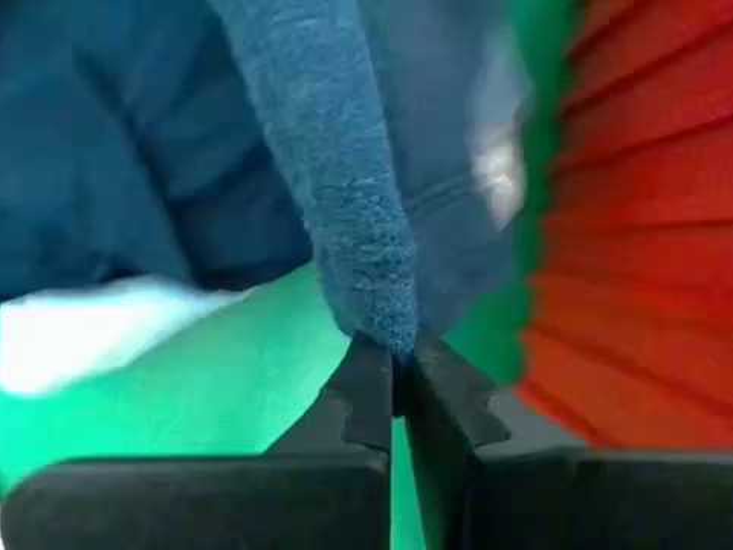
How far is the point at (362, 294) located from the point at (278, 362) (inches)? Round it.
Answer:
About 8 inches.
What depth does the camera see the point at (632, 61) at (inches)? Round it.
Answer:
About 8 inches.
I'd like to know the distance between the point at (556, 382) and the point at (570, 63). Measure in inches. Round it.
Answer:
About 7 inches.
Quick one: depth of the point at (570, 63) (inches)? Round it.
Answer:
About 11 inches.
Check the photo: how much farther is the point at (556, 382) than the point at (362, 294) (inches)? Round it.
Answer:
About 6 inches.
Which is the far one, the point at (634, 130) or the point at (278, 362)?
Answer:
The point at (278, 362).
